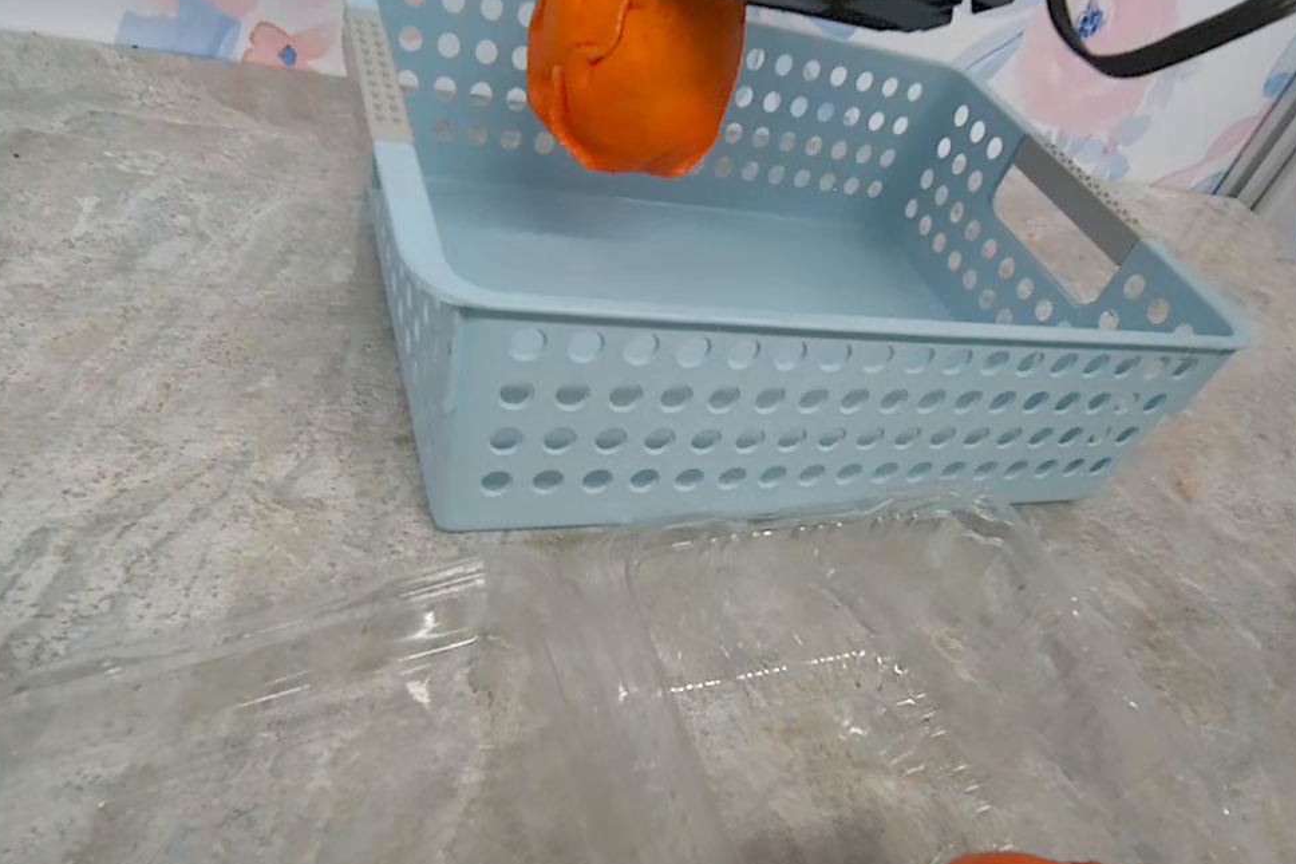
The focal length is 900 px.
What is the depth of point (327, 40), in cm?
45.5
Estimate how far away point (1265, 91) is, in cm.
75.2
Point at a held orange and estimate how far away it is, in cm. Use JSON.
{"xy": [631, 60], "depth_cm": 26.4}
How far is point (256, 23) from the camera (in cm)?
43.9
